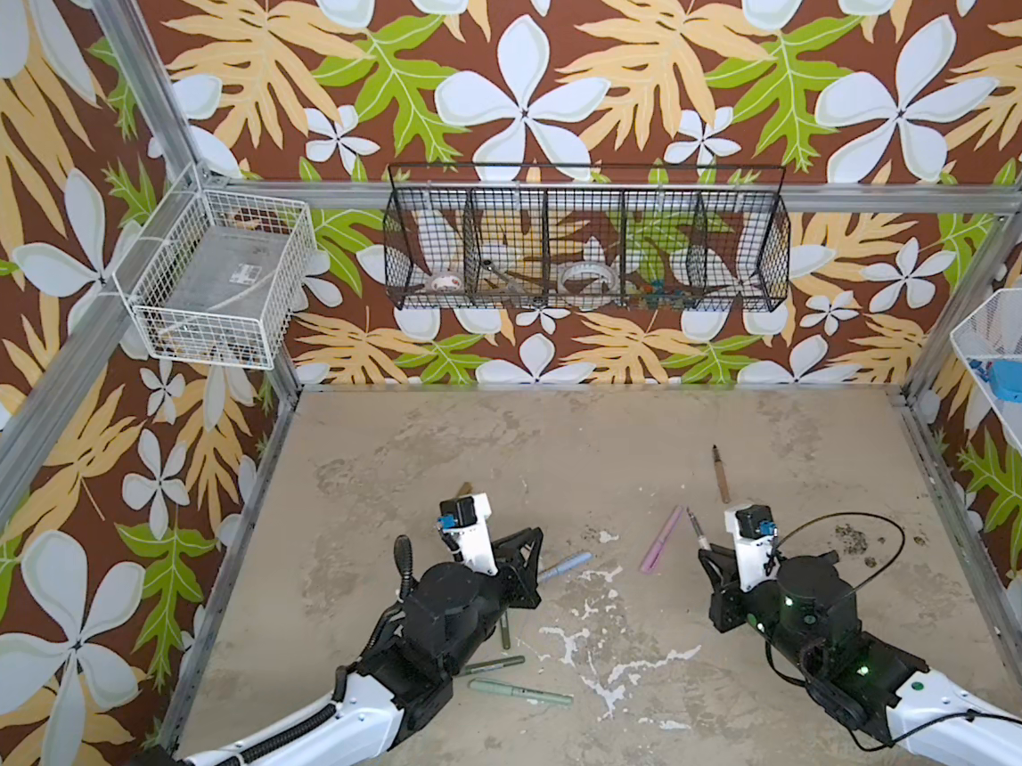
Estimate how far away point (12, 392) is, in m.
0.633
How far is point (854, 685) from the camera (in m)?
0.598
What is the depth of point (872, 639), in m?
0.646
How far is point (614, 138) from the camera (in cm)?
89.4
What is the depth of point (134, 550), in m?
0.816
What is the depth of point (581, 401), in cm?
121.3
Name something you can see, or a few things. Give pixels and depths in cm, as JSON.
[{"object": "brown pen", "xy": [721, 478], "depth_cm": 109.6}, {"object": "black wire basket", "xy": [549, 236], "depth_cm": 98.4}, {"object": "blue object in basket", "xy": [1011, 380], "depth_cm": 87.5}, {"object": "white wire basket", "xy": [220, 278], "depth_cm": 87.7}]
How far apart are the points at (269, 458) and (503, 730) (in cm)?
66.3
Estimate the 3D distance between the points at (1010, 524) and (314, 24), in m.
1.187
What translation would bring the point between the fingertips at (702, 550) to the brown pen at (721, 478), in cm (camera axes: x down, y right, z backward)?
-8.1, 8.7, -27.4
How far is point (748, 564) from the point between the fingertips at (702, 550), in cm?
11.1
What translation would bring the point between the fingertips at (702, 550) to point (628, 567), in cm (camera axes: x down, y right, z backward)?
5.0, -7.8, -16.5
